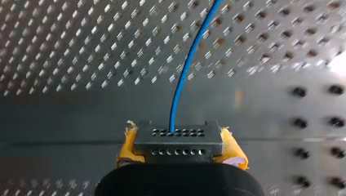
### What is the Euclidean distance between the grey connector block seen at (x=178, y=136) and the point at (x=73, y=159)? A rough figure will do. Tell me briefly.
About 0.23 m.

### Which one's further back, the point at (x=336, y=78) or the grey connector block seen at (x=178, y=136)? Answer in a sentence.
The point at (x=336, y=78) is the farther one.

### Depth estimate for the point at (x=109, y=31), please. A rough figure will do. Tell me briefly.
Maybe 0.26 m.

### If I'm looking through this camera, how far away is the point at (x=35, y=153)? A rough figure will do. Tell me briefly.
Around 0.32 m.

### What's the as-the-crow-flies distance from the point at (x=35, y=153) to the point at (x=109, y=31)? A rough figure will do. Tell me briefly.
Looks like 0.19 m.

